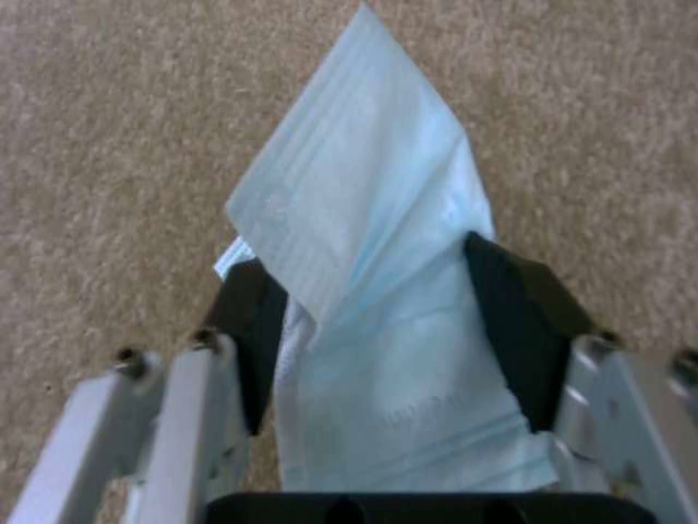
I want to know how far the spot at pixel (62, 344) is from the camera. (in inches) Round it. 5 in
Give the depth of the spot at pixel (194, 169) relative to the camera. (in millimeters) 131 mm
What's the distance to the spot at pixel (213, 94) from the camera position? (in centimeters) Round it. 14 cm
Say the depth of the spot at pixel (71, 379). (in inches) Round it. 5 in
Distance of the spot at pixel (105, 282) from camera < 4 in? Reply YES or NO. NO
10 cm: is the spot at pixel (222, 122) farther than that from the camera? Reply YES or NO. YES
